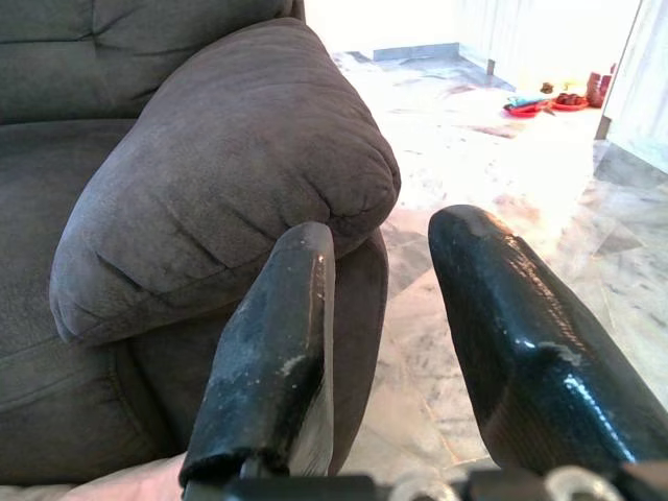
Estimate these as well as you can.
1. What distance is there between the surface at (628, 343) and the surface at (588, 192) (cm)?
Roughly 61.1 centimeters in a straight line.
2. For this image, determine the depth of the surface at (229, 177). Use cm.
25.9 centimeters or so.
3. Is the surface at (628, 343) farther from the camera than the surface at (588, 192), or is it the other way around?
The surface at (588, 192) is farther.
